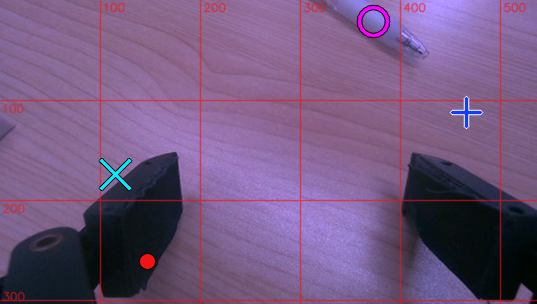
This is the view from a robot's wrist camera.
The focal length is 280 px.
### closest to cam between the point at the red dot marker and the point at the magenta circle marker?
point at the red dot marker

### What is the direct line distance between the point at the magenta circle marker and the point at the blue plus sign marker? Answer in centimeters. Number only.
6.3

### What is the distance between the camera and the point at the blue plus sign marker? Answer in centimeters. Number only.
12.3

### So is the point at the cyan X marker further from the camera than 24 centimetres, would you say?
no

